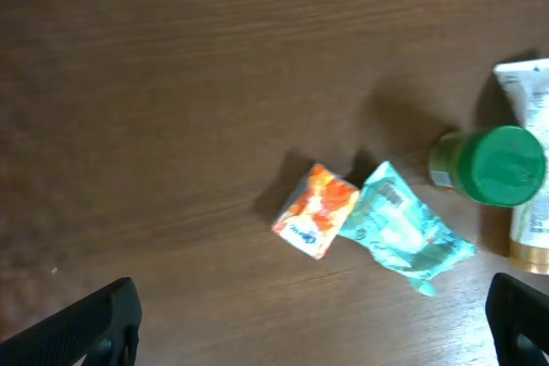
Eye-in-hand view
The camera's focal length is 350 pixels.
Question: If the green round lid slid straight away from the gripper, which way would it move across this image, left or right?
Answer: Right

Question: Gripper shoves the barcode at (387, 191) sideways, camera view: which way does it go, left or right?
Answer: Right

Question: If the image is turned a quarter turn counterclockwise, does the green round lid end up lower or higher than the barcode?
Answer: Higher

